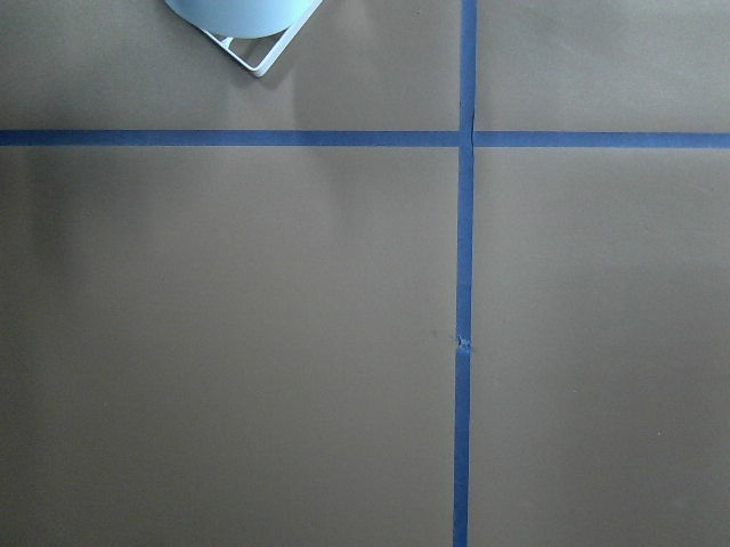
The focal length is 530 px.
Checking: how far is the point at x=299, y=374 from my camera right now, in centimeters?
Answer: 35.3
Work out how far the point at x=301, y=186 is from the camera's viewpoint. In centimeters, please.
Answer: 34.3
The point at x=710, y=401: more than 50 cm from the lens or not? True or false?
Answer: false
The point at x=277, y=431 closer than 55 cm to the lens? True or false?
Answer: true
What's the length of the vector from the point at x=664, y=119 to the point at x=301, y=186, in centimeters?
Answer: 23.9
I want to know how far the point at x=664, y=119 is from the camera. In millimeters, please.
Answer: 343
